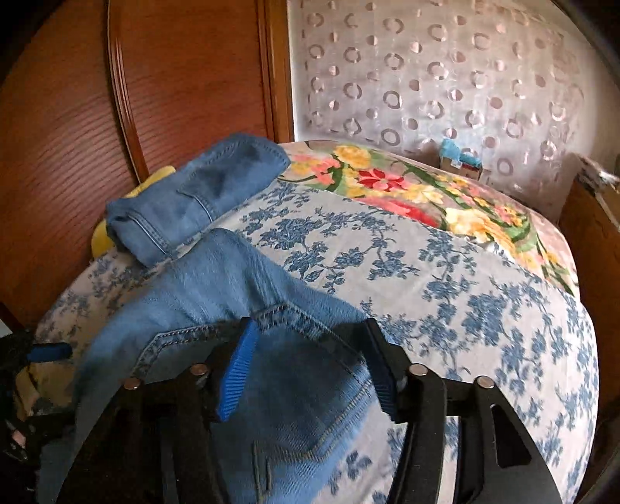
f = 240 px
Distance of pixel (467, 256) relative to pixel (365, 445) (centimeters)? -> around 28.0 cm
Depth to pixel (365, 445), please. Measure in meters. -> around 0.157 m
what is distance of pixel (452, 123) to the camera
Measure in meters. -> around 1.256 m
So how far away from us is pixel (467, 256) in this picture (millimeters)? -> around 293 mm
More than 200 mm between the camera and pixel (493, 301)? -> yes
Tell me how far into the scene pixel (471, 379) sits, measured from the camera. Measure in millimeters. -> around 183 mm
